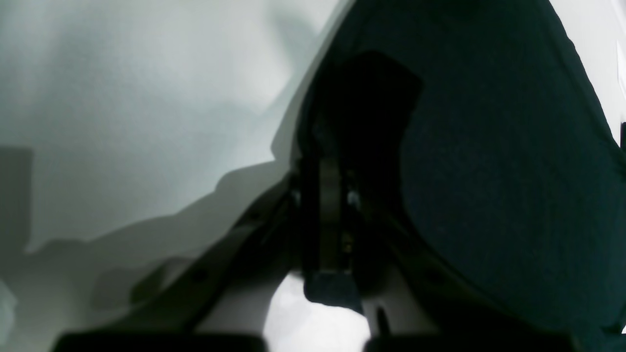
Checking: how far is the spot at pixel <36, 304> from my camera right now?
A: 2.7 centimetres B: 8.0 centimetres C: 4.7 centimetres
B: 8.0 centimetres
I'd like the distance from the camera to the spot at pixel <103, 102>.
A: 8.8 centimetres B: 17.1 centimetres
A: 8.8 centimetres
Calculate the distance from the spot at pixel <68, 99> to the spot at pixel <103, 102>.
0.9 centimetres
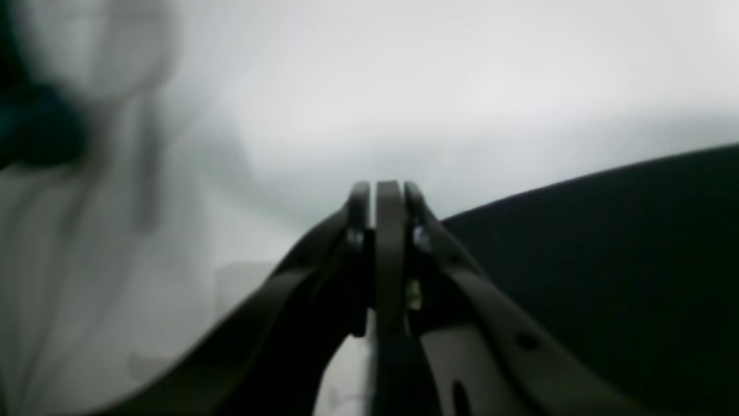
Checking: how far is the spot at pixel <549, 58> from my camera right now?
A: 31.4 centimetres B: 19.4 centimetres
B: 19.4 centimetres
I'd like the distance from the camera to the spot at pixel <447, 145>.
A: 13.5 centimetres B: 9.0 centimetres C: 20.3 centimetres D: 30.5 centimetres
C: 20.3 centimetres
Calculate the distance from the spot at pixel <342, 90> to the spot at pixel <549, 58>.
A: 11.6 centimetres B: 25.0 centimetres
A: 11.6 centimetres
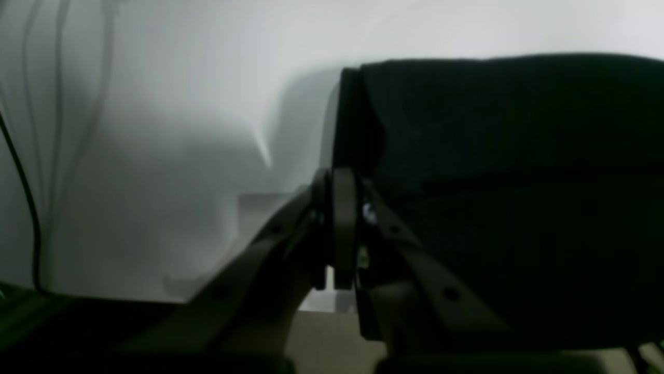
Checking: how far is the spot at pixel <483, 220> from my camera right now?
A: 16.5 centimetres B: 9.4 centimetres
A: 16.5 centimetres
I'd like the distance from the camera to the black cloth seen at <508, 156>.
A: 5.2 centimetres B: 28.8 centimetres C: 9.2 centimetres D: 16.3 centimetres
D: 16.3 centimetres
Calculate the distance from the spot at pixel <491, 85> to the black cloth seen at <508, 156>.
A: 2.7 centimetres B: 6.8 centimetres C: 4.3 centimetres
C: 4.3 centimetres
